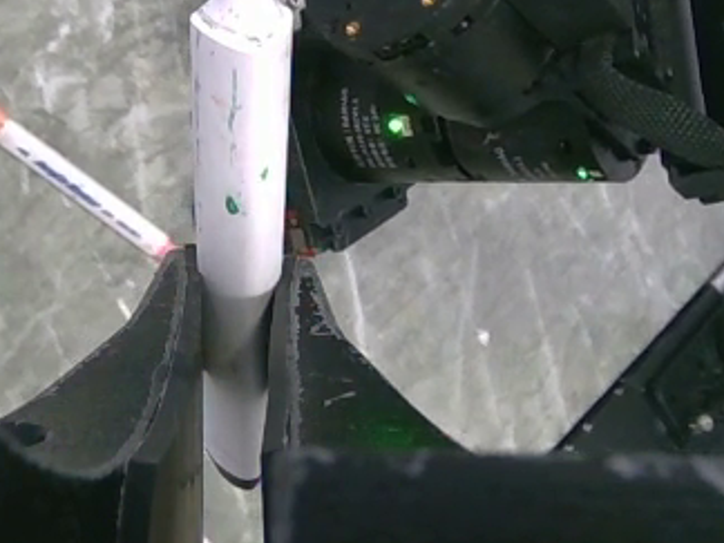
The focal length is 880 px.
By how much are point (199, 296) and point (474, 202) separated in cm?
40.4

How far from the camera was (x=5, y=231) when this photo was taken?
0.355m

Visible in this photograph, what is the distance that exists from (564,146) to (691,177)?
0.037 metres

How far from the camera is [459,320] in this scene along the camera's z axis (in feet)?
1.602

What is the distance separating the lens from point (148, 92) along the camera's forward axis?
1.337 ft

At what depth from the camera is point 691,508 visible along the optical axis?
37 mm

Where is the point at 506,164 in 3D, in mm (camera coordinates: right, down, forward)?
(44, -34, 275)

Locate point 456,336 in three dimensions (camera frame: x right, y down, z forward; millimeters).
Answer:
(50, 34, 485)

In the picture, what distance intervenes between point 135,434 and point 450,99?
0.169 metres

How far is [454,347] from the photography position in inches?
18.95

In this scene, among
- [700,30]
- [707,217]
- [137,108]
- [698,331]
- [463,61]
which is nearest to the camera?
[463,61]

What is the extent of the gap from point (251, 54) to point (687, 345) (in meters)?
0.533

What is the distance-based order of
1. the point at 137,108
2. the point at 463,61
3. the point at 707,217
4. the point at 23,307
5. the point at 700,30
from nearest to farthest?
the point at 463,61
the point at 700,30
the point at 23,307
the point at 137,108
the point at 707,217

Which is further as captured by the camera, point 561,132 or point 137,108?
point 137,108

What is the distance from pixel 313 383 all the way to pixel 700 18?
0.191m

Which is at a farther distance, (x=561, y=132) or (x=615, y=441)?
(x=615, y=441)

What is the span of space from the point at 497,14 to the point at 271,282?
109mm

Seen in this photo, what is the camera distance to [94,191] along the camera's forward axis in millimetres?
372

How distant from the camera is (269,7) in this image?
0.101 meters

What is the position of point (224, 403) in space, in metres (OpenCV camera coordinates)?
(-0.021, 0.020, 0.136)

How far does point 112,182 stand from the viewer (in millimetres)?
387

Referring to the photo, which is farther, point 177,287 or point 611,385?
point 611,385

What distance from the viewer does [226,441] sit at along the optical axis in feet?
0.460
